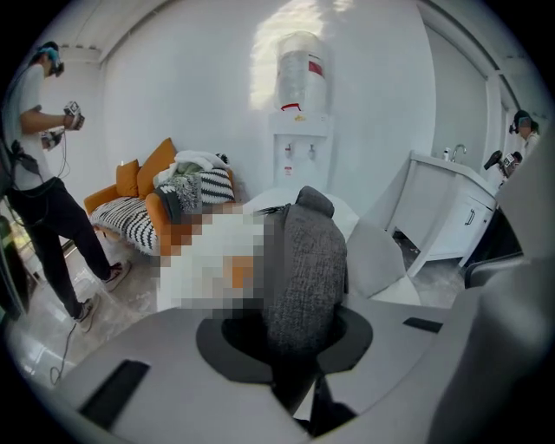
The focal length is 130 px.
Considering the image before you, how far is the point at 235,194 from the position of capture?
1027 mm

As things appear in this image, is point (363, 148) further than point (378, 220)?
No

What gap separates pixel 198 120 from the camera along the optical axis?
0.757 m

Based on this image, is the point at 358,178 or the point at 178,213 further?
the point at 358,178

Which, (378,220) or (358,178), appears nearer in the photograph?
(358,178)

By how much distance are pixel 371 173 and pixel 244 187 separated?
3.178ft

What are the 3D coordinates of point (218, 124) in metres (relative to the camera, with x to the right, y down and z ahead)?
(-0.431, -0.697, 0.769)

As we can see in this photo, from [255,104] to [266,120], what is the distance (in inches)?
5.58

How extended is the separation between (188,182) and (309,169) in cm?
56.5

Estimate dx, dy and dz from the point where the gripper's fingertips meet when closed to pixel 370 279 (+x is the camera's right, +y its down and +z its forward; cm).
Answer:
(30.0, 14.2, 25.0)

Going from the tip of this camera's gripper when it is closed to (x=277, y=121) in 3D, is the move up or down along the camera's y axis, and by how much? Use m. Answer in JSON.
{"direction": "up", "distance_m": 0.492}

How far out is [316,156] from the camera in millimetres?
557

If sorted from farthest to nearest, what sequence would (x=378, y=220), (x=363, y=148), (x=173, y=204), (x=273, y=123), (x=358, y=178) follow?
(x=378, y=220), (x=358, y=178), (x=363, y=148), (x=273, y=123), (x=173, y=204)

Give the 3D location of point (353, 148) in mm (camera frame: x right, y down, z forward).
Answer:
(509, -490, 749)

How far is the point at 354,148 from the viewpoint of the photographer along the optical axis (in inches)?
29.39

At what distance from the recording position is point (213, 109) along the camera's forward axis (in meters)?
0.715

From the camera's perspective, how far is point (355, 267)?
398mm

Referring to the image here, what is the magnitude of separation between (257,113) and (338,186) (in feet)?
2.496

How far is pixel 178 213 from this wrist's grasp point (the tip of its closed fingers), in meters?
0.550

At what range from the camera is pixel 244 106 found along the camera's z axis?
697mm

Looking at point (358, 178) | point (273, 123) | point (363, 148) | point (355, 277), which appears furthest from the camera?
point (358, 178)

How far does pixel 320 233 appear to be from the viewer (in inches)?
3.53

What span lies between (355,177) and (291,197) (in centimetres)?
63.4

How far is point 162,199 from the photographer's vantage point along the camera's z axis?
40.0 centimetres

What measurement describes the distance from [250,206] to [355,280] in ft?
1.592

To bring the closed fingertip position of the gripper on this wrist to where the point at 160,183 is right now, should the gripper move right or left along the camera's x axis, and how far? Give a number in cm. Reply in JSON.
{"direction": "left", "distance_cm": 51.6}

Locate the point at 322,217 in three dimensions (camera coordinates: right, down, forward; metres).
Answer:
(0.036, -0.003, 0.104)
